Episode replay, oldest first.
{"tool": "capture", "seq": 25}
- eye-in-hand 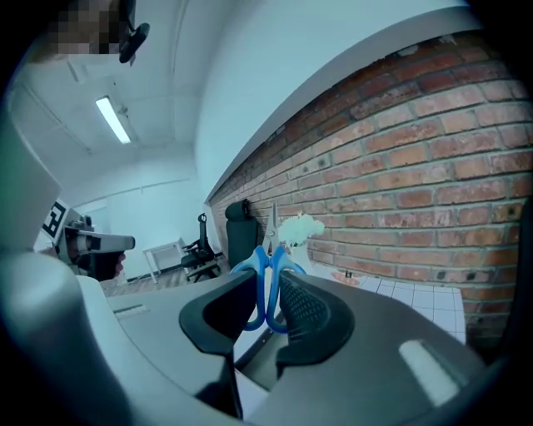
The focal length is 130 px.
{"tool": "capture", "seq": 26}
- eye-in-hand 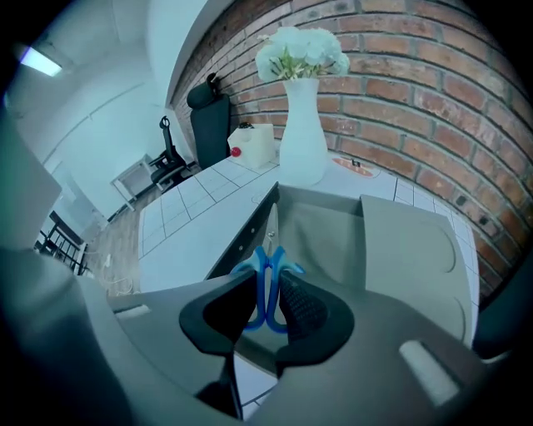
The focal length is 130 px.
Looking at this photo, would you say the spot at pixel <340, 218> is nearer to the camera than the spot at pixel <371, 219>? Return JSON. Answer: {"result": false}
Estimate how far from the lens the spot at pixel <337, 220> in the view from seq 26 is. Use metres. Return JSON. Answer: {"result_m": 0.19}
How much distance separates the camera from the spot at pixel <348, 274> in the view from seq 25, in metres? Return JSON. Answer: {"result_m": 0.40}
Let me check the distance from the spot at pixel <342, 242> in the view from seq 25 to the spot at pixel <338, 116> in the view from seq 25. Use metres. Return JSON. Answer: {"result_m": 0.46}
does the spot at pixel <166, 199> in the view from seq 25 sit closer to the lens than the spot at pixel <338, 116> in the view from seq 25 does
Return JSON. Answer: {"result": false}
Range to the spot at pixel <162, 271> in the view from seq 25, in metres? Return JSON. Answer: {"result_m": 2.32}
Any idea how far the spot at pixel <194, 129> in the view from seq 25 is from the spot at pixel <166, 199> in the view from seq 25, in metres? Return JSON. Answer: {"result_m": 1.77}
